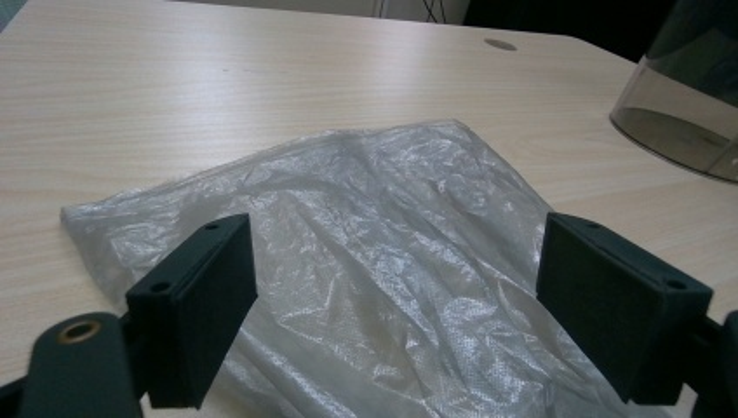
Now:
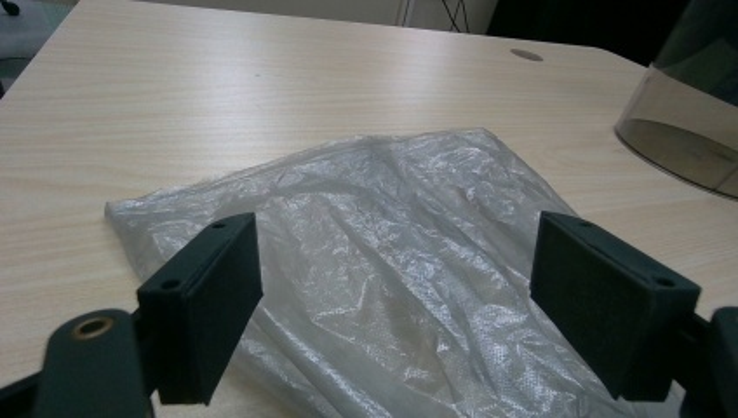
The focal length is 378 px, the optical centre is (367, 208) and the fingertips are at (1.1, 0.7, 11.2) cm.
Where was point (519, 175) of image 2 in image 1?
[491, 166]
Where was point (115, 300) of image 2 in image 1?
[72, 310]
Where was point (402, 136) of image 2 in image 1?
[374, 130]
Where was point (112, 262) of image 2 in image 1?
[68, 270]
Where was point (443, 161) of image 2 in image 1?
[415, 154]
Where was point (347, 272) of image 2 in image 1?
[314, 271]
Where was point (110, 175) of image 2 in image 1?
[67, 178]
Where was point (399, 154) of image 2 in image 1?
[370, 148]
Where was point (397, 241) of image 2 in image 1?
[366, 237]
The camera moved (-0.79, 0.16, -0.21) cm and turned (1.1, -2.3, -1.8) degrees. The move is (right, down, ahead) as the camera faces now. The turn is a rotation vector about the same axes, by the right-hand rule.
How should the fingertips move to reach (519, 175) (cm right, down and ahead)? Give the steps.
Match in image 1: (491, 166)
Lens distortion: small
With the camera's turn undone = (491, 166) rotated by (-1.1, 2.3, 1.8) degrees = (509, 177)
Disparity in x = 509 - 519 = -10 px
Pixels from centre = 509 - 367 = 142 px
Depth = (focal length · move right - pixels from centre · move ahead) / disparity = (378 · (-0.79) - 142 · (-0.21)) / (-10) = (-298.62 - (-29.82)) / (-10) = -268.8 / (-10) = 26.9 cm
Right of the camera = (x - centre x) · depth / focal length = (519 - 367) · 26.9 / 378 = 10.8 cm
Down from the camera = (y - centre y) · depth / focal length = (175 - 208) · 26.9 / 378 = -2.3 cm
Offset = (right, down, depth) - fingertips = (10.8, -2.3, 26.9) - (1.1, 0.7, 11.2) = (9.7, -3.0, 15.7) cm
Between the fingers? no
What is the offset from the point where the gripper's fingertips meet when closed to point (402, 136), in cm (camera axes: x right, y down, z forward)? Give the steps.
Match in image 1: (374, 130)
Lens distortion: small
With the camera's turn undone = (374, 130) rotated by (-1.1, 2.3, 1.8) degrees = (391, 138)
Disparity in x = 391 - 402 = -11 px
Pixels from centre = 391 - 367 = 24 px
Depth = (focal length · move right - pixels from centre · move ahead) / disparity = (378 · (-0.79) - 24 · (-0.21)) / (-11) = (-298.62 - (-5.04)) / (-11) = -293.58 / (-11) = 26.7 cm
Right of the camera = (x - centre x) · depth / focal length = (402 - 367) · 26.7 / 378 = 2.5 cm
Down from the camera = (y - centre y) · depth / focal length = (136 - 208) · 26.7 / 378 = -5.1 cm
Offset = (right, down, depth) - fingertips = (2.5, -5.1, 26.7) - (1.1, 0.7, 11.2) = (1.4, -5.8, 15.5) cm
Between the fingers? no
